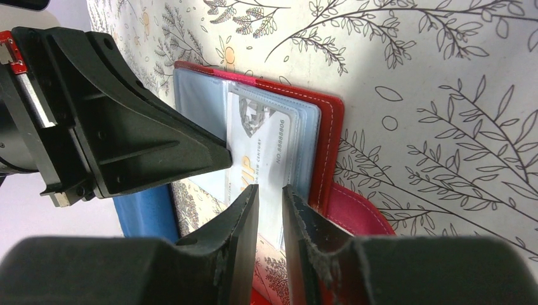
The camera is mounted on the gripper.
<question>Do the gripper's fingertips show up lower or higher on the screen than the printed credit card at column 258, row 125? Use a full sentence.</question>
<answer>The gripper's fingertips are lower in the photo.</answer>
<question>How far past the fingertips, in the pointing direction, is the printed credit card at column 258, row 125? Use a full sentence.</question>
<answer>Along where the gripper points, the separation between its tips and the printed credit card at column 258, row 125 is 1.2 in.</answer>
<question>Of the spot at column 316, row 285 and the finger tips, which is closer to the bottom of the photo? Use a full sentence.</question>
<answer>The spot at column 316, row 285 is nearer the bottom of the photo than the finger tips.</answer>
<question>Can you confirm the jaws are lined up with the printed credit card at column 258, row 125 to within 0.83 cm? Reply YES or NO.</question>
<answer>NO</answer>
